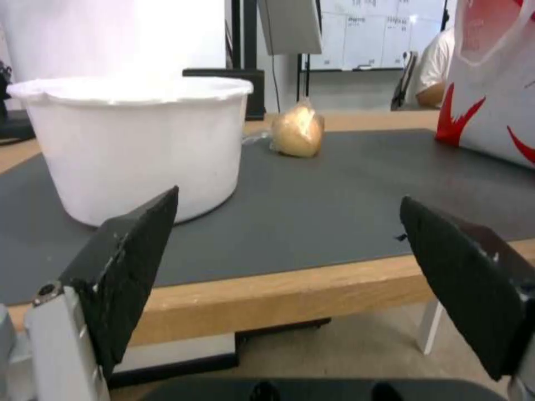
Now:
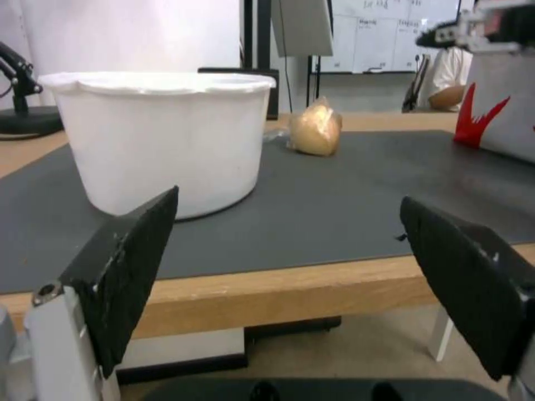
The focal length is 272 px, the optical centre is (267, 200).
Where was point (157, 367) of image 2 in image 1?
[148, 370]
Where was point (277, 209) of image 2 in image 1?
[256, 214]
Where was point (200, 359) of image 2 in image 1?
[191, 360]
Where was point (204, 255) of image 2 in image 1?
[180, 264]
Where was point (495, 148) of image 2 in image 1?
[474, 147]
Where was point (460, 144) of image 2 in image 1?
[441, 143]
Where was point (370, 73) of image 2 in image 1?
[359, 70]
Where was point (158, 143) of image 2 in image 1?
[132, 152]
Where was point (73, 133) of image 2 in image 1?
[45, 143]
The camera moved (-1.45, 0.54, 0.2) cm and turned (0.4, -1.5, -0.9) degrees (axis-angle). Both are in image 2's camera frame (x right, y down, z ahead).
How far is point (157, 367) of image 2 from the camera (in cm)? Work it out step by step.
Match in image 1: (148, 370)
Lens distortion: small, but non-square pixels can throw off triangulation
Depth by eye ≈ 101.0 cm
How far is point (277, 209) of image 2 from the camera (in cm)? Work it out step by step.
Match in image 1: (256, 214)
Lens distortion: small
With the camera's turn undone = (256, 214) rotated by (-0.4, 1.5, 0.9) degrees = (263, 216)
Shift in x = 263 − 277 = -14 px
Pixels from centre = 263 − 267 = -4 px
Depth = (focal length × move right − pixels from centre × move ahead) / shift = (272 × (-1.45) − (-4) × 0.2) / (-14) = (-394.4 − (-0.8)) / (-14) = -393.6 / (-14) = 28.1 cm
